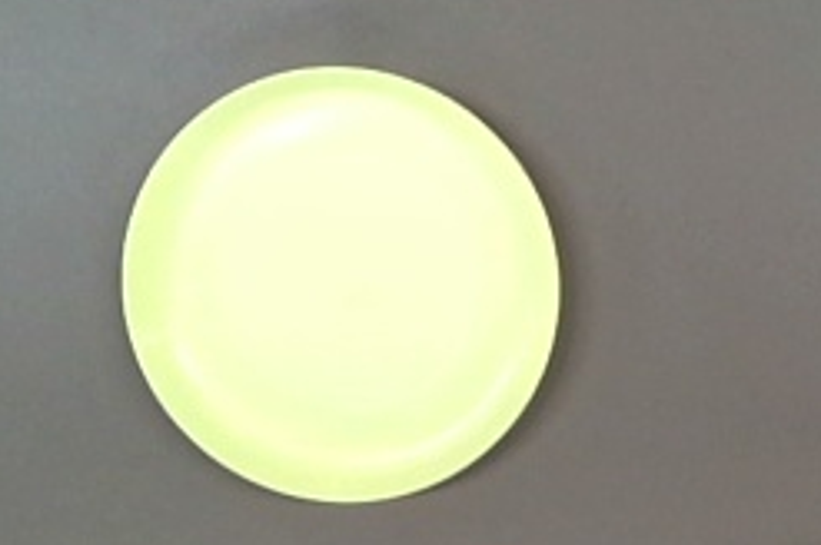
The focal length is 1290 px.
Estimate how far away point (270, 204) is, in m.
0.550
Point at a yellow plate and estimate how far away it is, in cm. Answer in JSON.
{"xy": [340, 284], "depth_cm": 55.7}
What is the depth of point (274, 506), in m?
0.576
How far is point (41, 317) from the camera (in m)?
0.563
